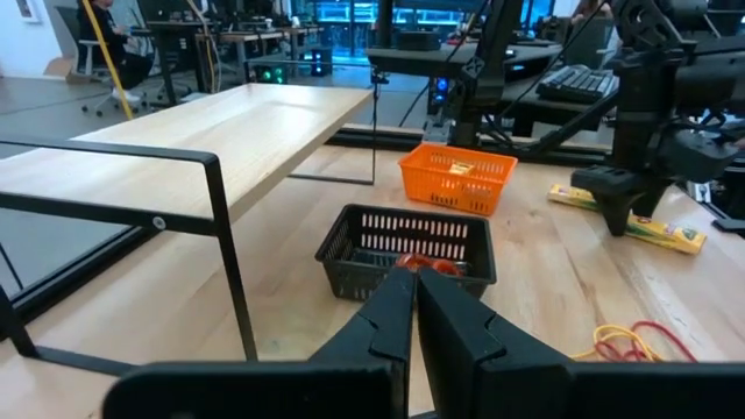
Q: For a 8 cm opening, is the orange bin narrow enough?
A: No.
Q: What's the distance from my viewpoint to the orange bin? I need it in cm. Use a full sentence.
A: The depth of the orange bin is 52.2 cm.
